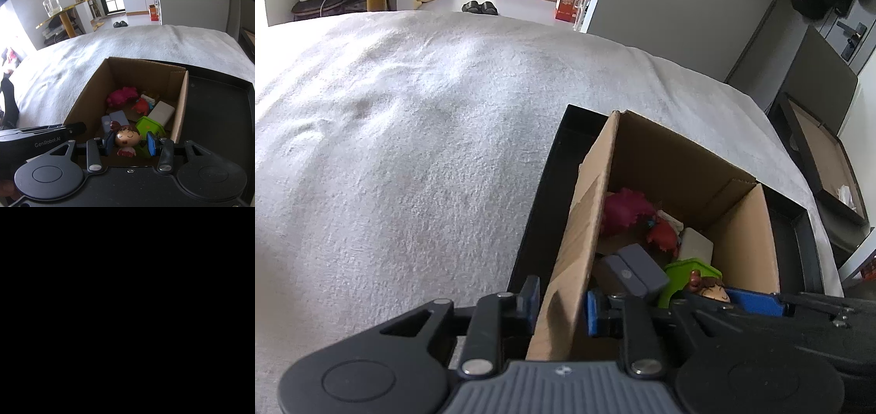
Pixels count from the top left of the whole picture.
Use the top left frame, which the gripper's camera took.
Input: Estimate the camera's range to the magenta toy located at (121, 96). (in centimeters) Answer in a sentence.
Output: In camera coordinates, the magenta toy located at (121, 96) has a depth of 23.6 centimeters.
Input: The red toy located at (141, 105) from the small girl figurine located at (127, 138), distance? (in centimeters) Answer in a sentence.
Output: The small girl figurine located at (127, 138) lies at a distance from the red toy located at (141, 105) of about 11.1 centimeters.
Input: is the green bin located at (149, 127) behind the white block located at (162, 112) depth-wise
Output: no
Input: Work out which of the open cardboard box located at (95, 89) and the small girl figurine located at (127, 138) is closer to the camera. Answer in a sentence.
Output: The nearer to the camera, of the open cardboard box located at (95, 89) and the small girl figurine located at (127, 138), is the small girl figurine.
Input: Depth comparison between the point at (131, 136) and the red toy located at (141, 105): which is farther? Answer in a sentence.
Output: As for the point at (131, 136) and the red toy located at (141, 105), the farther away is the red toy located at (141, 105).
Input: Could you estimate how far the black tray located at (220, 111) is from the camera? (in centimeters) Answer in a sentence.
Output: From the viewpoint of this photo, the black tray located at (220, 111) is 21.6 centimeters away.
